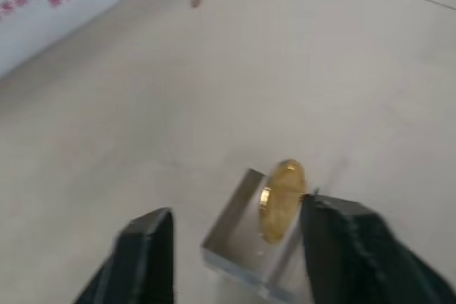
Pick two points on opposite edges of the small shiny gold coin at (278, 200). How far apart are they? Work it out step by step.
True size ≈ 2.2 cm
Opposite edges: (262, 235), (298, 162)
Apparent size = √((298 − 262)² + (235 − 162)²) = 81 px
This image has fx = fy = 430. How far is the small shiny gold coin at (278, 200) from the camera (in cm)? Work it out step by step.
Depth = focal length × true size / apparent size = 430 × 2.2 / 81 = 11.7 cm
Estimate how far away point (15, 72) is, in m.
0.18
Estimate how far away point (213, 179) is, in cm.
15.2
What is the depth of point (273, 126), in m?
0.16
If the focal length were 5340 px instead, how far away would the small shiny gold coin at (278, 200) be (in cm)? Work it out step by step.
Depth = focal length × true size / apparent size = 5340 × 2.2 / 81 = 145.0 cm
